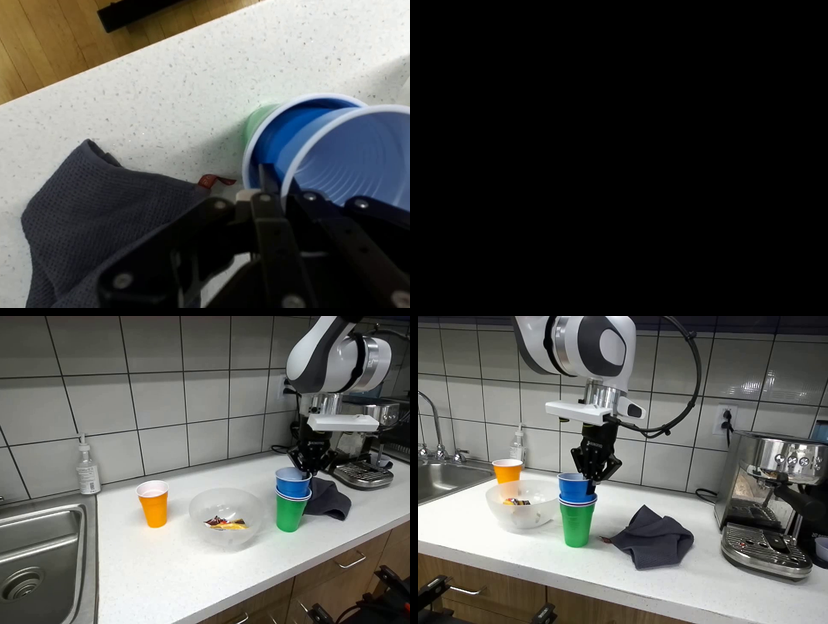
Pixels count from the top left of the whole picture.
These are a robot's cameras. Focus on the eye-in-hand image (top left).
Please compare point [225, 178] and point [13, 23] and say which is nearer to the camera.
Point [225, 178].
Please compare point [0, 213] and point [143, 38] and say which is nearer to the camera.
Point [0, 213].
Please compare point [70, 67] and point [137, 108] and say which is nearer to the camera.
Point [137, 108].
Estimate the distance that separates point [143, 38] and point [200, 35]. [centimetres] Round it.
94 centimeters.
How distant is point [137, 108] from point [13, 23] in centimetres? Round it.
110 centimeters.
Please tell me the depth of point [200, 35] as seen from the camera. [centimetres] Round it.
28 centimeters.
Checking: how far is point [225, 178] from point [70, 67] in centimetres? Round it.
105 centimeters.
